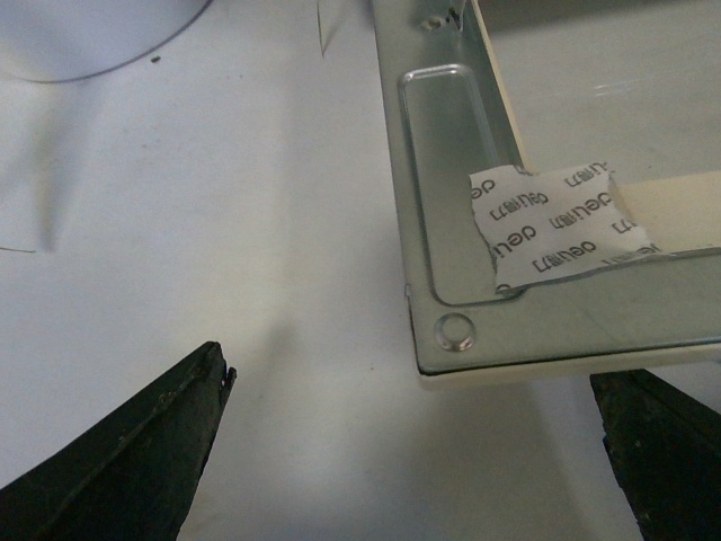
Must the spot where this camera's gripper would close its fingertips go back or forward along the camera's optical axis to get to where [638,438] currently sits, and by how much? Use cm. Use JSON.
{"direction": "back", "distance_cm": 1.9}

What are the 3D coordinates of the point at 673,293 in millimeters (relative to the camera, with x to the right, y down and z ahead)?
(54, 3, 77)

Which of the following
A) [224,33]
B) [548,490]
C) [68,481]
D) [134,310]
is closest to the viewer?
[68,481]

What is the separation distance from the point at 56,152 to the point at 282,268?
0.132m

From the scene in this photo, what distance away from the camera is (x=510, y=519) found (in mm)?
102

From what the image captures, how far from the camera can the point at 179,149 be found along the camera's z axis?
0.186m

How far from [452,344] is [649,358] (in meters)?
0.032

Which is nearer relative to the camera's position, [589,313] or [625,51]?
[589,313]

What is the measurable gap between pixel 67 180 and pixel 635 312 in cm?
20.8

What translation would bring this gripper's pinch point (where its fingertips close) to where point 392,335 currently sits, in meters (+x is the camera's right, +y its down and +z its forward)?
(-0.001, -0.002, 0.027)

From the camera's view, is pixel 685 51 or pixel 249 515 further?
pixel 685 51

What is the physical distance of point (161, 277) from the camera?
15.3cm

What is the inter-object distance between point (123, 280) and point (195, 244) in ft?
0.090

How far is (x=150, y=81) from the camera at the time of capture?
0.215 metres

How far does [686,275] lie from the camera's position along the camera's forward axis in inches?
3.08

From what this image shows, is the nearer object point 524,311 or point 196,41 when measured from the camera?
point 524,311

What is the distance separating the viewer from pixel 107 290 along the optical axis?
0.504ft

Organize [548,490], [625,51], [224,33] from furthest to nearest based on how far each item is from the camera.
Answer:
[224,33] → [625,51] → [548,490]

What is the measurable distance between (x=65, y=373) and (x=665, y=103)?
0.220 metres

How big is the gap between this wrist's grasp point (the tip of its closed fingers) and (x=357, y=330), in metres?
0.031

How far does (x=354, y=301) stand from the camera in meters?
0.136

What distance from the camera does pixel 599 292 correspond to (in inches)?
3.13

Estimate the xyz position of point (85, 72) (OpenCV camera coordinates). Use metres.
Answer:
(-0.137, -0.102, 0.221)

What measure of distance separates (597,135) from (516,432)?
0.107m

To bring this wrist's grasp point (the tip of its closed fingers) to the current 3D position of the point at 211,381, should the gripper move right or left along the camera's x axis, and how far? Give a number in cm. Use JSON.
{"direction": "left", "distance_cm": 4.1}

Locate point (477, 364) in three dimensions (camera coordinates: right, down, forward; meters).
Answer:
(0.020, 0.015, 0.077)

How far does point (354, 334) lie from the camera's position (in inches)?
5.16
